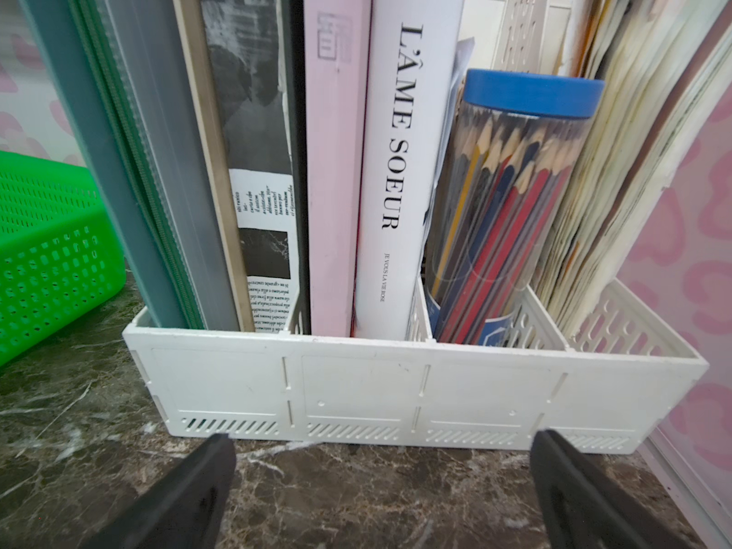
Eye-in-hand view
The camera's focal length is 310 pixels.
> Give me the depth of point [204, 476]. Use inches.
About 3.2 inches.
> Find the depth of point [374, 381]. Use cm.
About 18.1 centimetres.
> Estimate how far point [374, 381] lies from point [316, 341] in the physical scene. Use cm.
About 4.3 centimetres.
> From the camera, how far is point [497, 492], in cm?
About 19.3 centimetres.
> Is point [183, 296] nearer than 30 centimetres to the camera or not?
Yep.
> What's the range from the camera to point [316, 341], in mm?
About 166 millimetres.
